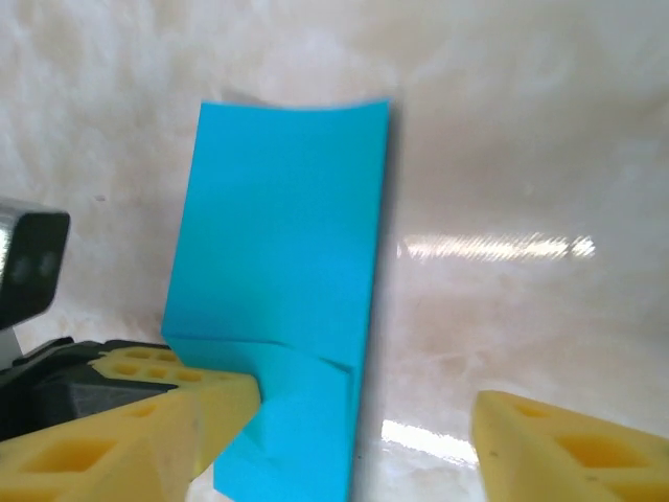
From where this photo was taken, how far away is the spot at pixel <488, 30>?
About 12.5 centimeters.
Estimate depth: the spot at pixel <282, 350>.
About 16.5 centimeters.
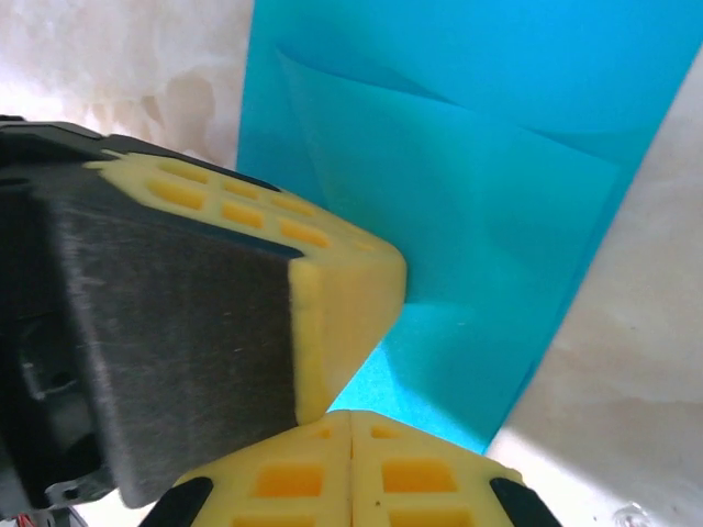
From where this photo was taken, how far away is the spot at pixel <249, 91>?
About 11.8 centimeters.
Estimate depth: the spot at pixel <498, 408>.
About 9.6 centimeters.
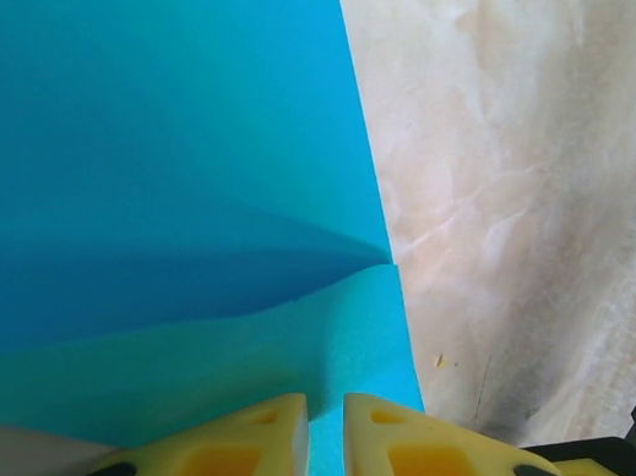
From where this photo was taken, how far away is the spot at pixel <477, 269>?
About 12.9 centimeters.
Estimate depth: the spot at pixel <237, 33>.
About 6.3 centimeters.
